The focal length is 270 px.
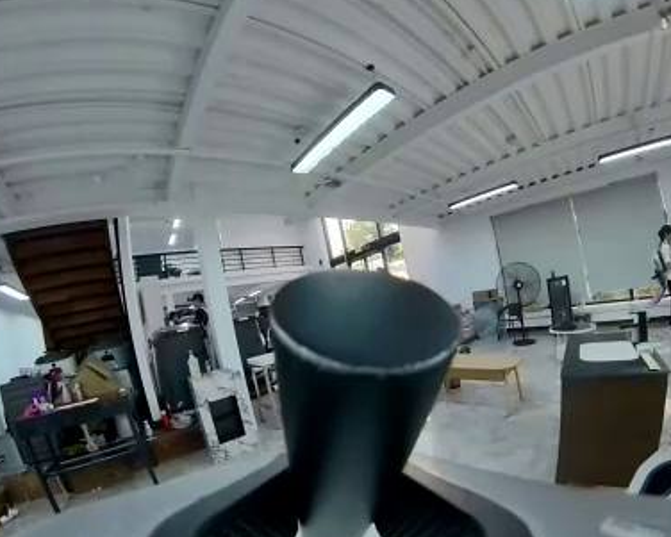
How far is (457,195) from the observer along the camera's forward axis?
482.6 cm

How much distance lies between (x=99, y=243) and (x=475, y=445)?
4.44m

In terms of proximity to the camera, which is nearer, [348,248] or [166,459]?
[166,459]

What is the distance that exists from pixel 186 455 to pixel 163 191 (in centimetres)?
281.4

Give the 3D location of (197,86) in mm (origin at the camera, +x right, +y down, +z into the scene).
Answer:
(-845, -1195, 1500)

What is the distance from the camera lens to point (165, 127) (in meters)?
1.92

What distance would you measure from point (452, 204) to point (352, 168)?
7.314 feet

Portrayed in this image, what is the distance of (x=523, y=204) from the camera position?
193.25 inches

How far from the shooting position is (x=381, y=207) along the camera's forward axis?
5.00 meters

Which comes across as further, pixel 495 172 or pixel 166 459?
pixel 495 172

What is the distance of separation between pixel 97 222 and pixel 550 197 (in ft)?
23.57

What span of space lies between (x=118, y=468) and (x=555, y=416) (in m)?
3.99

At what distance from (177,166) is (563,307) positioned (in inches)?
235.39

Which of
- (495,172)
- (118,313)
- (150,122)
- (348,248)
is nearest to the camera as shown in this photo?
(150,122)

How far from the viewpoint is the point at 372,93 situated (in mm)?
1717

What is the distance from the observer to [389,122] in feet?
8.42

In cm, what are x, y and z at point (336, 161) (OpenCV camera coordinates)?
(1.5, -127.4, 319.3)

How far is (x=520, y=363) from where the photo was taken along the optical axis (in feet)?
6.81

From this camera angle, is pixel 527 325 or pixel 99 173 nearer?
pixel 99 173

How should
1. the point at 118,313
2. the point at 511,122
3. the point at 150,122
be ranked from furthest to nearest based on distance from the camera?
the point at 118,313
the point at 511,122
the point at 150,122

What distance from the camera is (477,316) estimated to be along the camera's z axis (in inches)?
208.89

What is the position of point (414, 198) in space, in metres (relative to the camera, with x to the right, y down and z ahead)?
(1.414, -1.274, 4.829)

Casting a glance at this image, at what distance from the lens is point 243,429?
85.10 inches
